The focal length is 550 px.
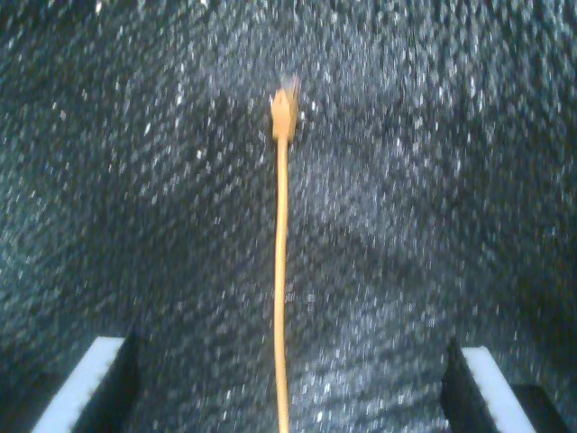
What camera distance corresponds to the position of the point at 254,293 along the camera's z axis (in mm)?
339

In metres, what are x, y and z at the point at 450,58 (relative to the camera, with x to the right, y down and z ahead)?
(0.096, -0.097, 0.341)

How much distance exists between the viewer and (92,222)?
1.109 feet

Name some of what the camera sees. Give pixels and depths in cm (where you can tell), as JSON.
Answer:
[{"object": "cable", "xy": [280, 289]}, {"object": "plug", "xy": [284, 113], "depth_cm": 34.0}]

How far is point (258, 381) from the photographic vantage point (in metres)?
0.337

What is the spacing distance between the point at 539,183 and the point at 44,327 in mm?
316

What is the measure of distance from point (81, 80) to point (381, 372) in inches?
10.07

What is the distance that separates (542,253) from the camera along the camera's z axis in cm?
34.2

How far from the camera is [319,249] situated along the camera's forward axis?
0.340 meters

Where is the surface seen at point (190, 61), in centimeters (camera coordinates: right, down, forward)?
(-6.4, -9.4, 33.9)

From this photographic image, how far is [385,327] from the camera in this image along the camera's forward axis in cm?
33.9

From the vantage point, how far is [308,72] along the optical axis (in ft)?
1.116

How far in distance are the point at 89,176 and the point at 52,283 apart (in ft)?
0.226

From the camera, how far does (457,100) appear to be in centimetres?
34.2

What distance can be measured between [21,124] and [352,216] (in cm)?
21.0
